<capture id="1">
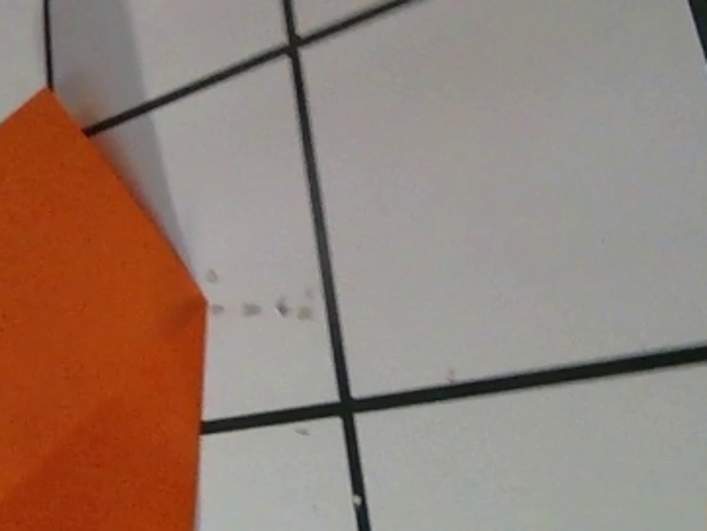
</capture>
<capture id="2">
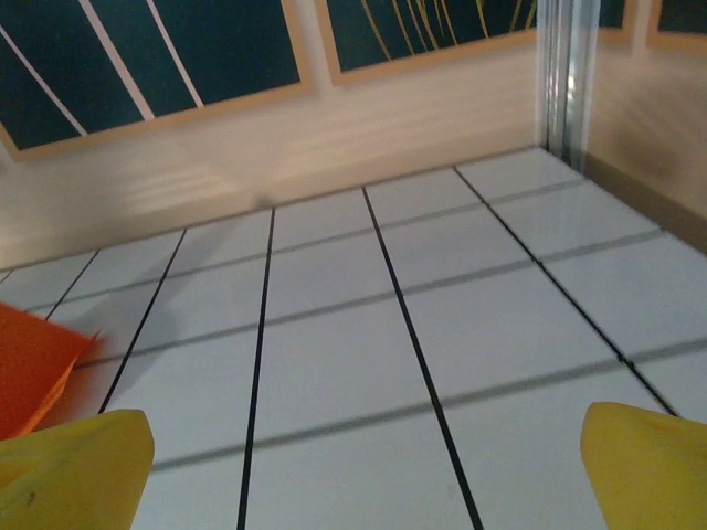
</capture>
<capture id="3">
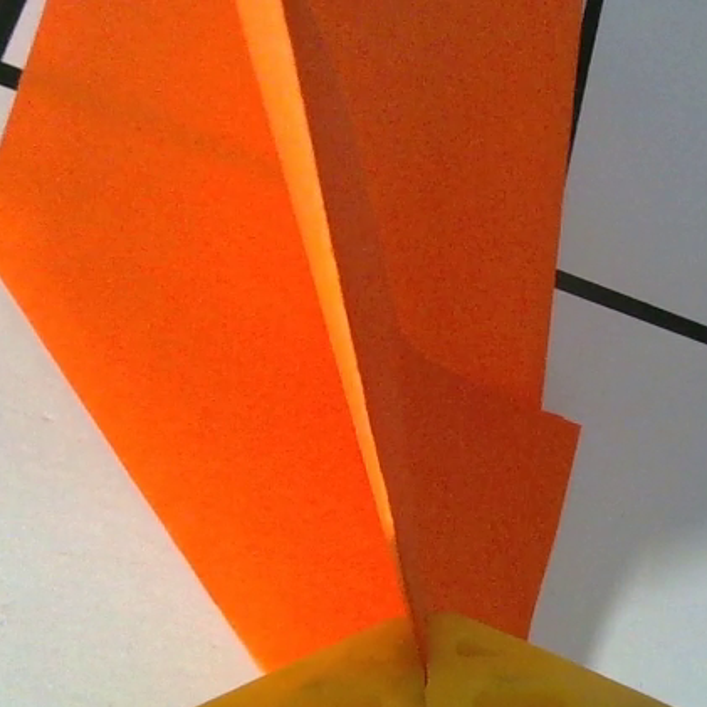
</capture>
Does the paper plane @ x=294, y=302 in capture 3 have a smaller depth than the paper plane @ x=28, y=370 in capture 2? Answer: yes
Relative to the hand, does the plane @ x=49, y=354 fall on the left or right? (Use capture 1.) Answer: left
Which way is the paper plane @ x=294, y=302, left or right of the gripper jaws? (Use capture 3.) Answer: left
